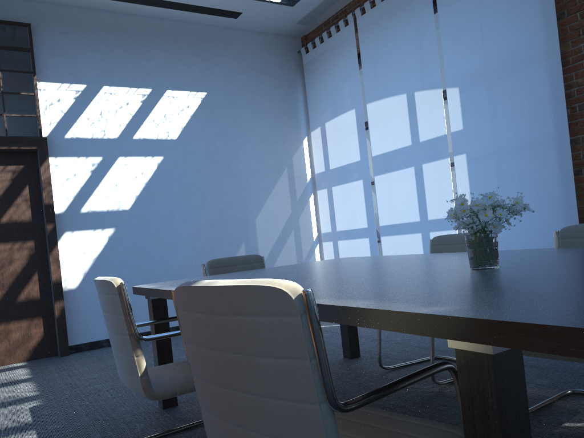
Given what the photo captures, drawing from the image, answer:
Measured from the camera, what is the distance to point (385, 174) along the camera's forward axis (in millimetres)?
6133

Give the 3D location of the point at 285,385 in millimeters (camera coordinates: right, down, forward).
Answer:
(-14, 316, 1090)

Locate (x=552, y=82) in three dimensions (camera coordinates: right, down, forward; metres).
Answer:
(2.20, -1.32, 4.28)

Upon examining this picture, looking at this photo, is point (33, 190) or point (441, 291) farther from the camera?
point (33, 190)

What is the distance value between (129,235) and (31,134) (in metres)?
1.52

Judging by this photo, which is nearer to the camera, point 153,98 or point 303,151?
point 153,98

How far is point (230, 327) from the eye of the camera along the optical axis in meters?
1.17

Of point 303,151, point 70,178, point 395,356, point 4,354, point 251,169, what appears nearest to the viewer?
point 395,356

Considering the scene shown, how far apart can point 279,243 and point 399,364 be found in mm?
3716

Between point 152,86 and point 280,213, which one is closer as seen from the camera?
point 152,86

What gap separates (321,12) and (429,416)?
568cm

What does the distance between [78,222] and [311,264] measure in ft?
11.1

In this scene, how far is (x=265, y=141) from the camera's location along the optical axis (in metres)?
7.13

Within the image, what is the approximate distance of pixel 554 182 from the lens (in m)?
4.34

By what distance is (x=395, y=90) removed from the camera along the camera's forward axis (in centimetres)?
586

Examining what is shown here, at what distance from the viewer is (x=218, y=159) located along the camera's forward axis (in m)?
6.74

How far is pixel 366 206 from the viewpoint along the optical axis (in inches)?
255

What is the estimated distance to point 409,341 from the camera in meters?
4.49

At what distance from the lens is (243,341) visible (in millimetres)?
1151

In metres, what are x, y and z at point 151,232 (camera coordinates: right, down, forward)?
(-1.73, -0.08, 6.23)

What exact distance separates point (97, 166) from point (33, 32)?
1618mm

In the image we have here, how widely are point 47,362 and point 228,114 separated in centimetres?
377

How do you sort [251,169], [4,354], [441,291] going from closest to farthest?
[441,291] < [4,354] < [251,169]
